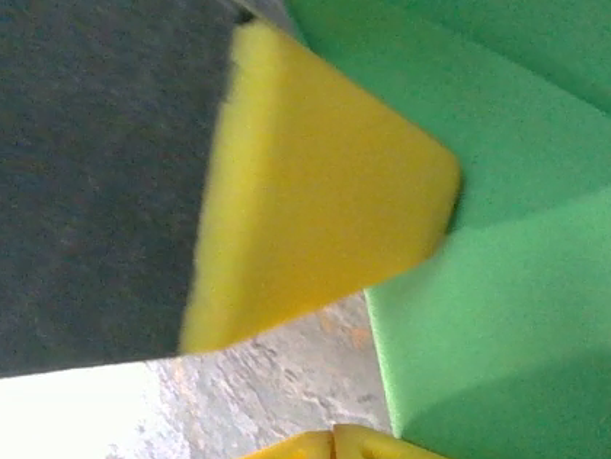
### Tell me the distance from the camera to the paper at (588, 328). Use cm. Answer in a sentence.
Looking through the camera, the paper at (588, 328) is about 7.4 centimetres away.

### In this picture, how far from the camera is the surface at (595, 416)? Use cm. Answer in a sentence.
The range from the camera to the surface at (595, 416) is 7.5 centimetres.

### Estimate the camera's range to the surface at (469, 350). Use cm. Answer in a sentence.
The image puts the surface at (469, 350) at a depth of 8.6 centimetres.

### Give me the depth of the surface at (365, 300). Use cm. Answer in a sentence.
Judging by eye, the surface at (365, 300) is 10.0 centimetres from the camera.

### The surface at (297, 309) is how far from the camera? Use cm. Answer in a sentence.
The surface at (297, 309) appears at a camera distance of 6.6 centimetres.

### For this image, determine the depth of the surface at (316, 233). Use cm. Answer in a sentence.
Along the camera's viewing axis, the surface at (316, 233) is 6.3 centimetres out.

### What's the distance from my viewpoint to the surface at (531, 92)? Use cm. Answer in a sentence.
The camera sees the surface at (531, 92) at a depth of 7.6 centimetres.

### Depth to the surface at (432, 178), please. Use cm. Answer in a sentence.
Relative to the camera, the surface at (432, 178) sits at a depth of 7.4 centimetres.

